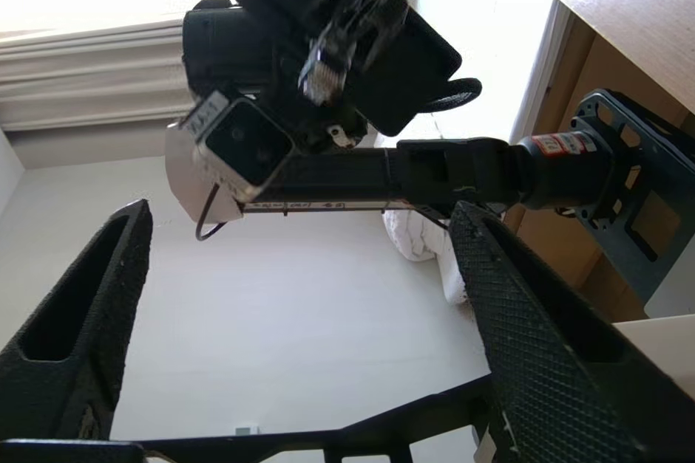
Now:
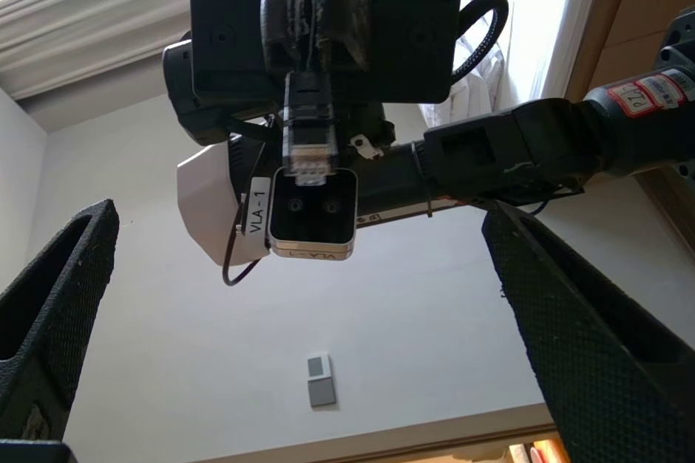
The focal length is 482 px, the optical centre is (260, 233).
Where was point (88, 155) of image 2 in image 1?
[60, 196]
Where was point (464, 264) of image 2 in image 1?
[403, 359]
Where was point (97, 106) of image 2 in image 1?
[81, 154]
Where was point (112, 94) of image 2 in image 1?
[99, 146]
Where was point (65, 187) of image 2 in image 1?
[28, 221]
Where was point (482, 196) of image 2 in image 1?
[431, 206]
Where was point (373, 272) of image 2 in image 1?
[316, 353]
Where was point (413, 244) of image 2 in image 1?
[358, 332]
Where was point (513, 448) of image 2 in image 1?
out of view
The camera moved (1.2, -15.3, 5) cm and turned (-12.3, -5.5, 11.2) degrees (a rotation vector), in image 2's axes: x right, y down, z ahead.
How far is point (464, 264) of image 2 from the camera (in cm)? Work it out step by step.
Match in image 1: (403, 359)
Lens distortion: small
With the camera's turn undone = (403, 359) rotated by (12.3, 5.5, -11.2) degrees = (462, 221)
Shift in y = 221 - 264 = -43 px
Pixels from centre = 221 - 233 = -12 px
Depth = (focal length * move down - pixels from centre * move ahead) / shift = (482 * (-15.3) - (-12) * 5) / (-43) = (-7374.6 - (-60)) / (-43) = -7314.6 / (-43) = 170.1 cm
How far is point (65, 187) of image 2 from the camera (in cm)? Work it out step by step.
Match in image 1: (28, 221)
Lens distortion: small
With the camera's turn undone = (28, 221) rotated by (12.3, 5.5, -11.2) degrees = (71, 159)
Shift in y = 159 - 187 = -28 px
Pixels from centre = 159 - 233 = -74 px
Depth = (focal length * move down - pixels from centre * move ahead) / shift = (482 * (-15.3) - (-74) * 5) / (-28) = (-7374.6 - (-370)) / (-28) = -7004.6 / (-28) = 250.2 cm
